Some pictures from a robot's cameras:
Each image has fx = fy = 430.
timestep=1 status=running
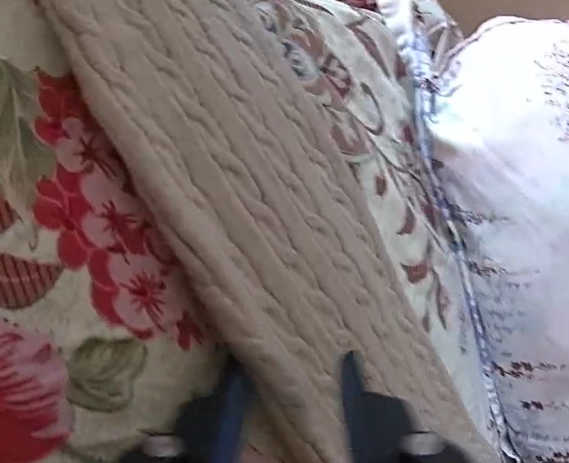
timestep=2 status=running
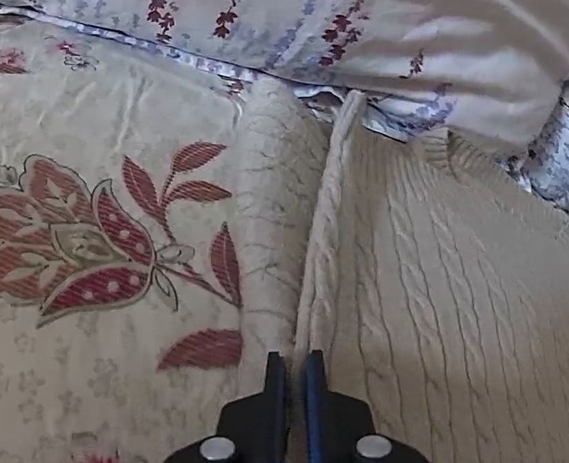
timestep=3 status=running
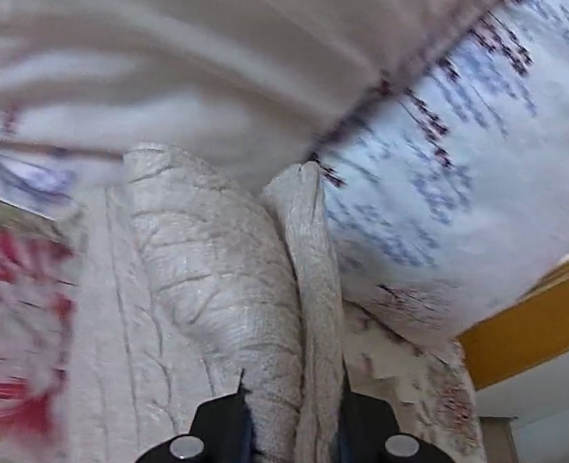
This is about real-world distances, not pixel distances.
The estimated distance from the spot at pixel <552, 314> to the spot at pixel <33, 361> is 189.8 centimeters.
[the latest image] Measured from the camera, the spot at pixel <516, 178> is 33.9 centimeters away.
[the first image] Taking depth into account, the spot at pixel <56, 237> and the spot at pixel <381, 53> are 22.6 centimeters apart.
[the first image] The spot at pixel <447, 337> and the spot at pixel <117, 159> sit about 22.9 centimeters from each other.
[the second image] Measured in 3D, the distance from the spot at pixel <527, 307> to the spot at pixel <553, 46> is 21.6 centimeters.
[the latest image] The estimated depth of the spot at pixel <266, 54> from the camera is 19.7 centimeters.
